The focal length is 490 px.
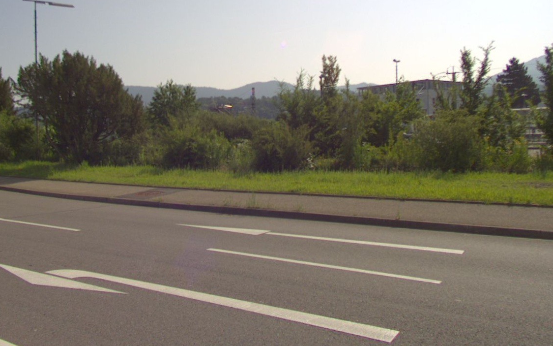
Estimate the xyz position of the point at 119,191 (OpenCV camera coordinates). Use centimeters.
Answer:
(-491, 57, 1493)

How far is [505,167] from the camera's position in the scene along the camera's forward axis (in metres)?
15.6

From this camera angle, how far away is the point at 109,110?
2220 cm

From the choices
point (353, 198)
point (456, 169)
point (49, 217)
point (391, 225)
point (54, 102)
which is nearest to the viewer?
point (391, 225)

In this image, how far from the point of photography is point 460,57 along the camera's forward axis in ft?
64.0

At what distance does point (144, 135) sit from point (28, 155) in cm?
974

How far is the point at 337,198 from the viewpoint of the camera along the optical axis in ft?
39.2

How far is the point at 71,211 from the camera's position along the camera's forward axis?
11578 millimetres

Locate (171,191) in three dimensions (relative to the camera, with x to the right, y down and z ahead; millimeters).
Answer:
(-3110, 533, 14292)

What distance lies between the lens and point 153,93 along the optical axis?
1938 inches

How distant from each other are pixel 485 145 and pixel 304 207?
7.86 m

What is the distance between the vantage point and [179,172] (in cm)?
1838

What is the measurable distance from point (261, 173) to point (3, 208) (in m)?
8.08

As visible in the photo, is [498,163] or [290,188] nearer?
[290,188]

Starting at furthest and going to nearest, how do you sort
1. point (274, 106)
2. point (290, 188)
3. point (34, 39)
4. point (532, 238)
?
point (34, 39)
point (274, 106)
point (290, 188)
point (532, 238)

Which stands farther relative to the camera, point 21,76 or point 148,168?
point 21,76

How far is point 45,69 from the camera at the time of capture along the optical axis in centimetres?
2300

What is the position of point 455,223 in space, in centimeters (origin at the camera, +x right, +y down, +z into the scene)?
(298, 80, 886)

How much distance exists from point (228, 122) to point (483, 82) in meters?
10.4

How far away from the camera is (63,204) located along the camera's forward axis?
13.3 metres

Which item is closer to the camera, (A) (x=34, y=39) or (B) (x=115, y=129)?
(B) (x=115, y=129)

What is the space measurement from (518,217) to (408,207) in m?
1.95

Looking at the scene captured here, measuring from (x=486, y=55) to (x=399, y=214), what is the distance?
11.7m
